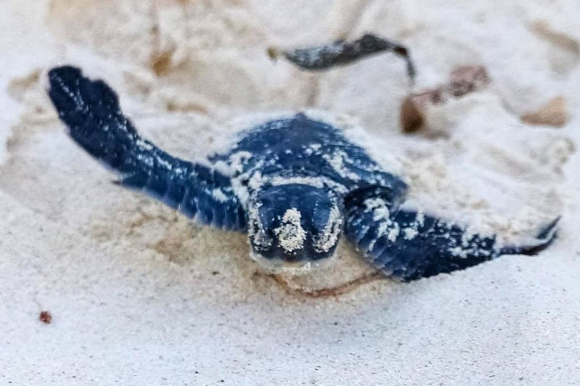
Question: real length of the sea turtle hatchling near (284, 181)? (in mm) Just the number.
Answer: 78

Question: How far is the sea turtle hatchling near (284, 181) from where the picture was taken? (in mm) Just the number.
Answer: 147

